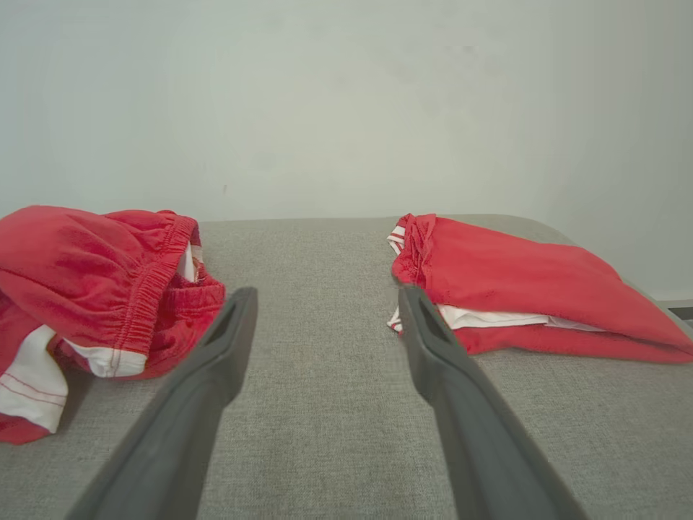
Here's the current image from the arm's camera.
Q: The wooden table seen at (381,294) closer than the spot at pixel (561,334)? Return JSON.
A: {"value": null}
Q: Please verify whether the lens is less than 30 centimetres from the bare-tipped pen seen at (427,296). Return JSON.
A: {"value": null}
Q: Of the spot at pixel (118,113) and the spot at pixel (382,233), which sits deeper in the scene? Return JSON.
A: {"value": "spot at pixel (118,113)"}
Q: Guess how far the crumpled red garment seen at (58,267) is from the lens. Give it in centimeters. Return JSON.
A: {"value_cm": 18.3}
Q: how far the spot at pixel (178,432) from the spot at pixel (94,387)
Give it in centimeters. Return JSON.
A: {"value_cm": 19.9}
